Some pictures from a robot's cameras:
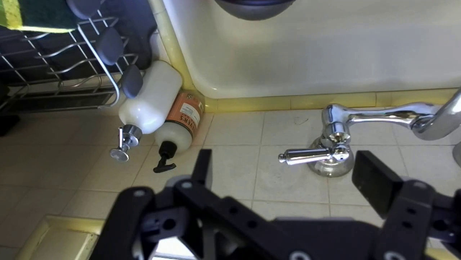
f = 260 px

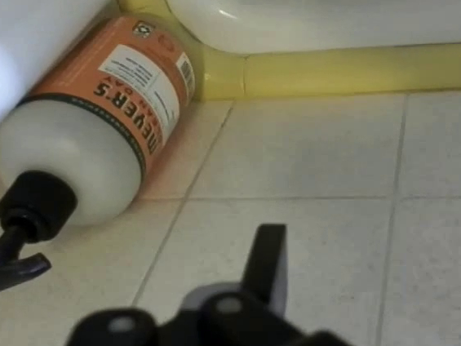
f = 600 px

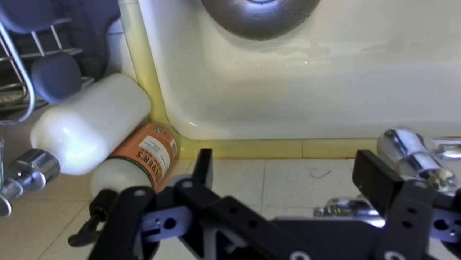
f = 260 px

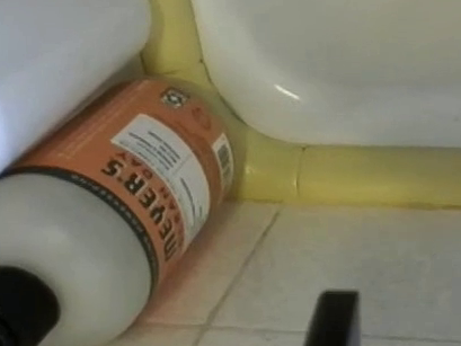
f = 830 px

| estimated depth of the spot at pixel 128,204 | 30.4 cm |
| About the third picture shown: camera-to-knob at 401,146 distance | 19.2 cm |
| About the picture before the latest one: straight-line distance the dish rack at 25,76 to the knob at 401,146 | 31.0 cm |
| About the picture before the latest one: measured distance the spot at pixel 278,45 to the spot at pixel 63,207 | 40.8 cm |
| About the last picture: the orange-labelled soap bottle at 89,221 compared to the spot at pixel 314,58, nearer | the orange-labelled soap bottle at 89,221 |
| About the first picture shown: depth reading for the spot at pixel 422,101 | 46.3 cm |
